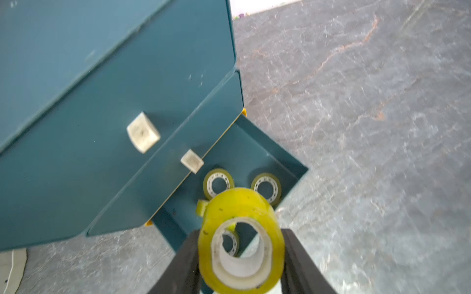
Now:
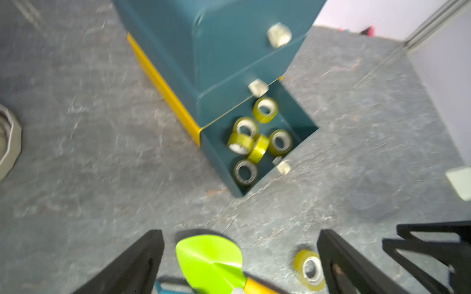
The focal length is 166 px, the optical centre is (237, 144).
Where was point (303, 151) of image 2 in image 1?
[303, 189]
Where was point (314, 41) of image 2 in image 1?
[302, 22]
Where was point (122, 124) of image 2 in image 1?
hidden
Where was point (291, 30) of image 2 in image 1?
[186, 95]
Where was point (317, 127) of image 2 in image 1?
[306, 167]
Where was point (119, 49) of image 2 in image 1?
hidden
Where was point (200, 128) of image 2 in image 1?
[143, 223]
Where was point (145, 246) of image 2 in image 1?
on the gripper
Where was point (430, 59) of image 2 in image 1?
out of view
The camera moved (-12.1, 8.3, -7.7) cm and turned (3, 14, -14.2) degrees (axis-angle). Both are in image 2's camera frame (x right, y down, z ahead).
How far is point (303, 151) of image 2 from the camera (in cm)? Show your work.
Match in image 1: (303, 189)
Lens distortion: small
Corrected for the turn = (303, 189) rotated by (-3, -14, 14.2) degrees = (247, 205)
Shift in x = 247 − 303 = -56 px
Pixels from centre = 247 − 237 = 10 px
Depth = (focal length × move right − pixels from centre × move ahead) ÷ shift = (166 × (-12.1) − 10 × (-7.7)) ÷ (-56) = (-2008.6 − (-77)) ÷ (-56) = -1931.6 ÷ (-56) = 34.5 cm
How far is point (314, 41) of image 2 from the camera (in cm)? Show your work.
Match in image 1: (302, 22)
Lens distortion: small, but non-square pixels can throw off triangulation
Depth by eye ≈ 48.1 cm
